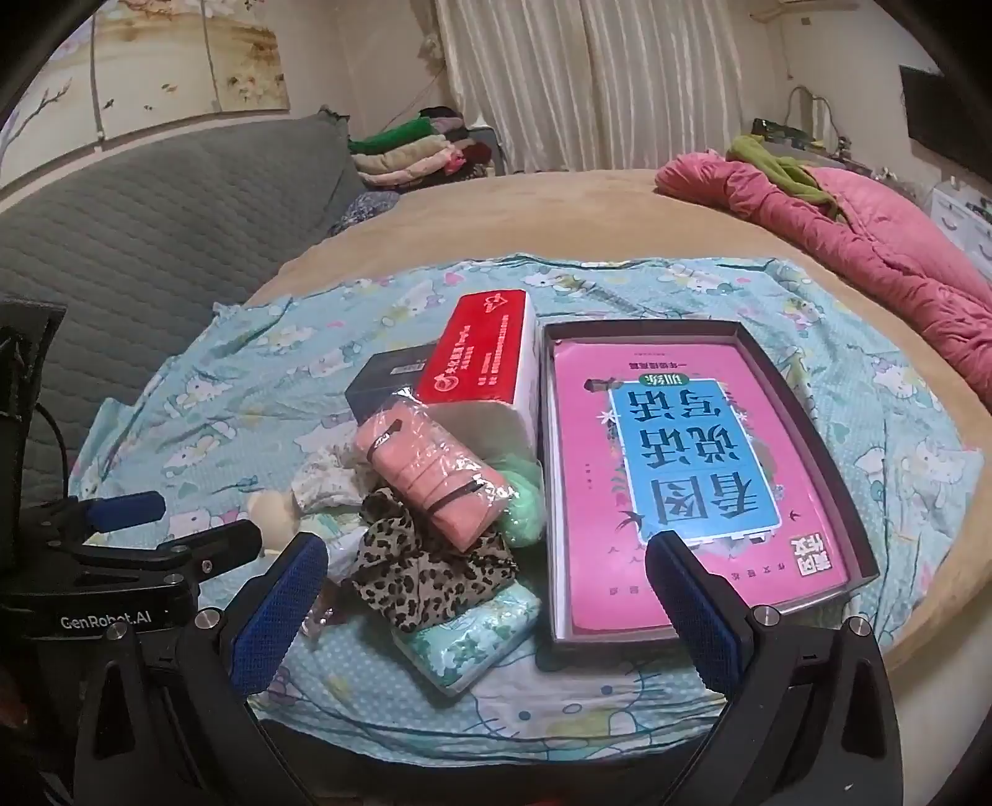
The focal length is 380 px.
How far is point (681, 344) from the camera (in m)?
0.369
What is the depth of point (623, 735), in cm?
15.8
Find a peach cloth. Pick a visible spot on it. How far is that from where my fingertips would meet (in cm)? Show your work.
Where the fingertips would meet: at (492, 530), depth: about 12.9 cm
Peach cloth: at (408, 449), depth: about 20.8 cm
Ahead = object depth - fingertip depth = 20.8 - 12.9 = 7.9 cm
Right of the fingertips: about -4.6 cm
Down from the fingertips: about -2.3 cm
Total distance = sqrt(ahead^2 + right^2 + down^2) = sqrt(7.9^2 + (-4.6)^2 + (-2.3)^2) = 9.4 cm
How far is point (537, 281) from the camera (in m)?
0.556
